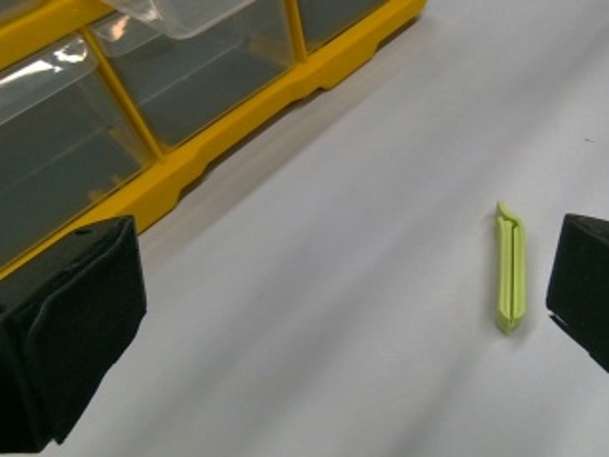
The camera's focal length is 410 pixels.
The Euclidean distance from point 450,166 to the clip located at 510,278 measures 8.4 cm.
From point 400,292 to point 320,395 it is 6.0 cm.
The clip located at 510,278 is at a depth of 18.0 cm.
